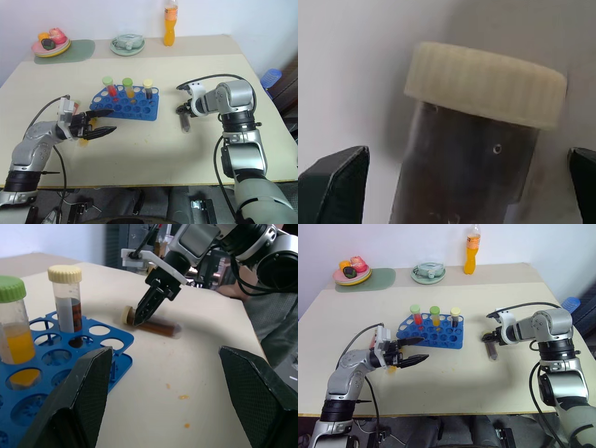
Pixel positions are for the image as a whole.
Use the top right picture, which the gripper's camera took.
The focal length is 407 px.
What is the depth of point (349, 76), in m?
0.118
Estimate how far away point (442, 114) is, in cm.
8.9
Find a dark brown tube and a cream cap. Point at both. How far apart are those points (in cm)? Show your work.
Dark brown tube: pixel (456, 223), depth ≈ 8.9 cm
Cream cap: pixel (484, 84), depth ≈ 8.2 cm
Difference across the image ≈ 3.0 cm
Depth difference = 8.9 − 8.2 = 0.7 cm
Distance = √(difference across the image² + depth difference²) = √(3.0² + 0.7²) = 3.1 cm
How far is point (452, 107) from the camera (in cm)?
8.5
